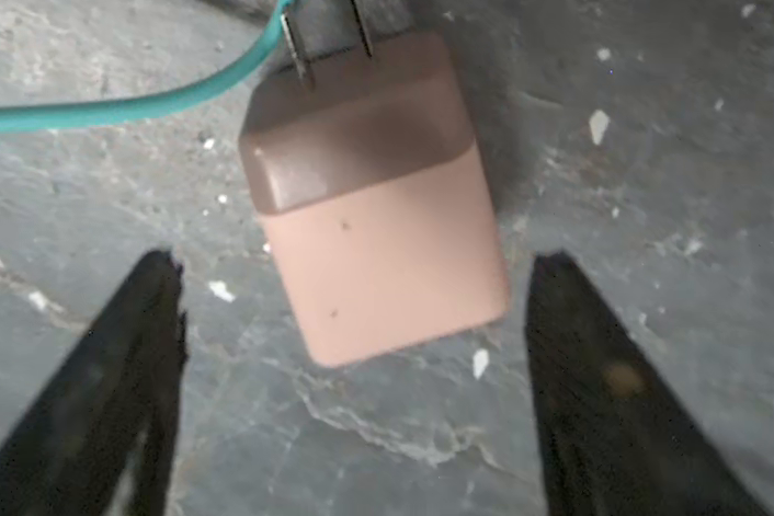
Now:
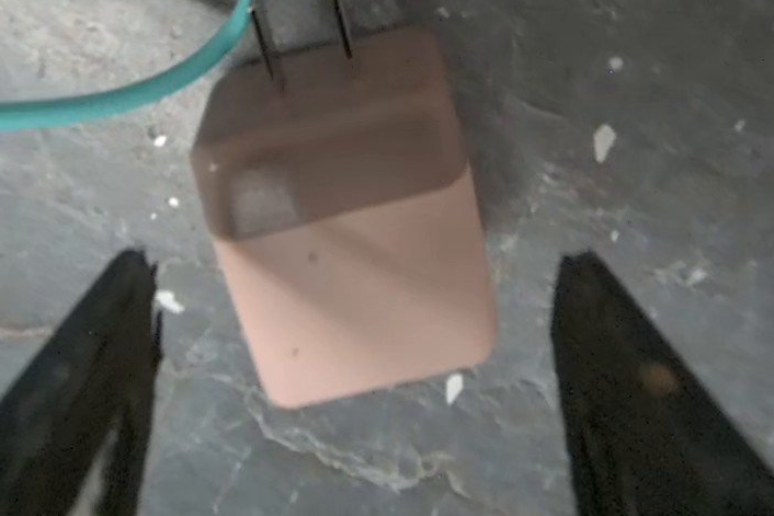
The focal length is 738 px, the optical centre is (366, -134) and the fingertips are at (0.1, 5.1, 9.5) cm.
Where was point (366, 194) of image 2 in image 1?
[390, 169]
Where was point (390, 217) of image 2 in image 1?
[413, 189]
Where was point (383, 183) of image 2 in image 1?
[404, 158]
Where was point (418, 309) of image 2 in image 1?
[442, 276]
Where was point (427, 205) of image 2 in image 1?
[444, 177]
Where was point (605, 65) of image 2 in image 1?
[594, 56]
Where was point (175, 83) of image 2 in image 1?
[220, 86]
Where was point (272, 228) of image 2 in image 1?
[308, 201]
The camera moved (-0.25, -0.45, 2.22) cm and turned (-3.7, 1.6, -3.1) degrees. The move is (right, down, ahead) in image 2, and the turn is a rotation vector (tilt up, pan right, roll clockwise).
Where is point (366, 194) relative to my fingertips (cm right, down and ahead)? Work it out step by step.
Same point in image 1: (390, 169)
Lens distortion: small
With the camera's turn undone = (390, 169) rotated by (3.7, -1.6, 3.1) degrees = (354, 115)
Shift in y = 115 - 194 = -79 px
Pixels from centre = 115 - (-134) = 249 px
Depth = (focal length * move down - pixels from centre * move ahead) / shift = (738 * (-0.45) - 249 * 2.22) / (-79) = (-332.1 - 552.78) / (-79) = -884.88 / (-79) = 11.2 cm
Right of the camera ~ 0.0 cm
Down from the camera ~ 4.7 cm
From the fingertips = (right, down, depth) - fingertips = (0.0, 4.7, 11.2) - (0.1, 5.1, 9.5) = (-0.1, -0.4, 1.7) cm
Between the fingers? no
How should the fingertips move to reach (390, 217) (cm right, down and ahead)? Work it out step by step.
Same point in image 1: (413, 189)
Lens distortion: small
With the camera's turn undone = (413, 189) rotated by (3.7, -1.6, 3.1) degrees = (376, 135)
Shift in y = 135 - 217 = -82 px
Pixels from centre = 135 - (-134) = 269 px
Depth = (focal length * move down - pixels from centre * move ahead) / shift = (738 * (-0.45) - 269 * 2.22) / (-82) = (-332.1 - 597.18) / (-82) = -929.28 / (-82) = 11.3 cm
Right of the camera ~ 0.4 cm
Down from the camera ~ 5.0 cm
From the fingertips = (right, down, depth) - fingertips = (0.4, 5.0, 11.3) - (0.1, 5.1, 9.5) = (0.3, -0.1, 1.8) cm
Between the fingers? no
